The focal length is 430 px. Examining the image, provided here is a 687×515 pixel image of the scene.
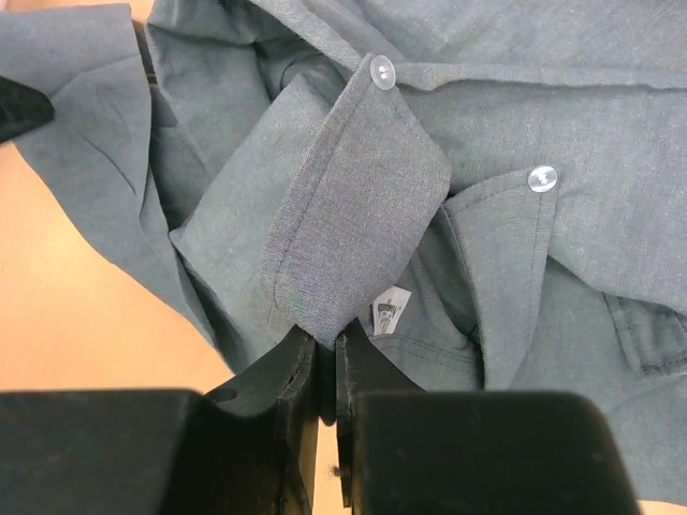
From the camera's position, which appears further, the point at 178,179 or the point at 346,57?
the point at 178,179

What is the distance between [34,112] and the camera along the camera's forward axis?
0.551 ft

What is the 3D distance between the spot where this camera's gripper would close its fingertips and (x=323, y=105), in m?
0.09

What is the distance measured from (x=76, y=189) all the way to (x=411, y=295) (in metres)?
0.20

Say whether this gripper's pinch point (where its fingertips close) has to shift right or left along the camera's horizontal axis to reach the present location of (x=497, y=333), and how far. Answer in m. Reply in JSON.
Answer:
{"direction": "right", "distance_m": 0.078}

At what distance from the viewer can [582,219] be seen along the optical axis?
0.18 metres

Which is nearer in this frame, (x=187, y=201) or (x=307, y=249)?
(x=307, y=249)

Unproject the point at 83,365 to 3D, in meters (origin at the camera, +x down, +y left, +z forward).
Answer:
(0.082, 0.206, 0.330)

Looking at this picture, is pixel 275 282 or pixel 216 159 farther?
pixel 216 159

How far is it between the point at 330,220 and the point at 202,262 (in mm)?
116

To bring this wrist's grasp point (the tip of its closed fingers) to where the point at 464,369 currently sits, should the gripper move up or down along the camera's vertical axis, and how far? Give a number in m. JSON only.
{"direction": "down", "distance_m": 0.036}

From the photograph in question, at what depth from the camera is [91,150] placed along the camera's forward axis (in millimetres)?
237

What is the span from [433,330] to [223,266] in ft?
0.36

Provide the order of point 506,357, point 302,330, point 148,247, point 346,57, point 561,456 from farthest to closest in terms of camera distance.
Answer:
point 148,247
point 506,357
point 346,57
point 302,330
point 561,456

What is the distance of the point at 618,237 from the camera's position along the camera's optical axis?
0.18m

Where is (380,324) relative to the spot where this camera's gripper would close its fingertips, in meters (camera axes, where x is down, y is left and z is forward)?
(0.013, -0.023, 0.064)

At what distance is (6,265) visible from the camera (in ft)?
1.17

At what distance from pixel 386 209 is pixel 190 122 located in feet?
0.41

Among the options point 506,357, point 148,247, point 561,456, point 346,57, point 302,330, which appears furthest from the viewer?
point 148,247

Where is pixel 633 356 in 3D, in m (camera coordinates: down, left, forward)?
(0.048, -0.143, 0.208)

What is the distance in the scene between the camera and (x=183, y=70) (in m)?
0.20

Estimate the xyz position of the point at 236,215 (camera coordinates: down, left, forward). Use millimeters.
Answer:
(-22, 54, 209)

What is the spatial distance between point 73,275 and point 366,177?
0.980 feet

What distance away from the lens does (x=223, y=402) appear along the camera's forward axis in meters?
0.07

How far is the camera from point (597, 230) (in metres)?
0.18

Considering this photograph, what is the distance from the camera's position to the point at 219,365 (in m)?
0.29

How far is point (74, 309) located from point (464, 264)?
11.99 inches
